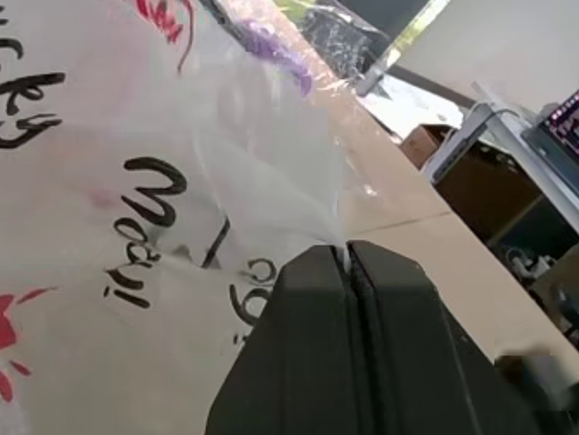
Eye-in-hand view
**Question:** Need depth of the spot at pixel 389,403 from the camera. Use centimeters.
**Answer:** 6.4

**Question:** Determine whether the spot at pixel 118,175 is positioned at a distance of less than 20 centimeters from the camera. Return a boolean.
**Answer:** True

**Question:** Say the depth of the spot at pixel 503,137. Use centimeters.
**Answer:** 145.5

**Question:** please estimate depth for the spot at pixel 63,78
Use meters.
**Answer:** 0.113

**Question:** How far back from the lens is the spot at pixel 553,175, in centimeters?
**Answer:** 138.7

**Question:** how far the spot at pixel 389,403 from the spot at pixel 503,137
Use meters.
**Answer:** 1.473

